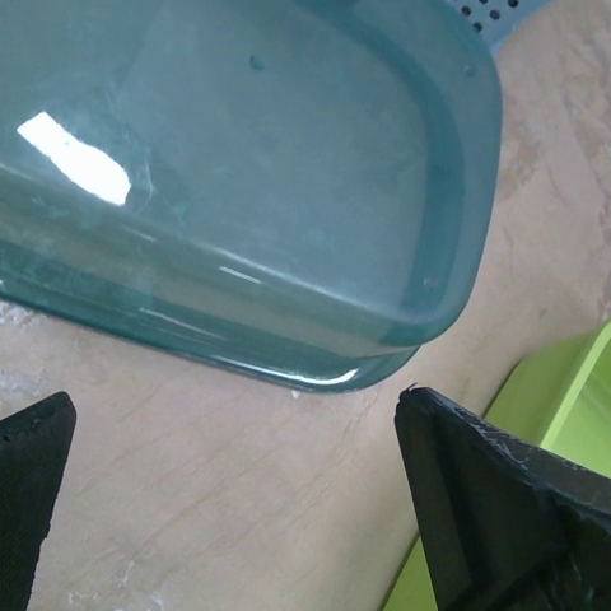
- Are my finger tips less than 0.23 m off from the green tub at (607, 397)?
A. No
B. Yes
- A.
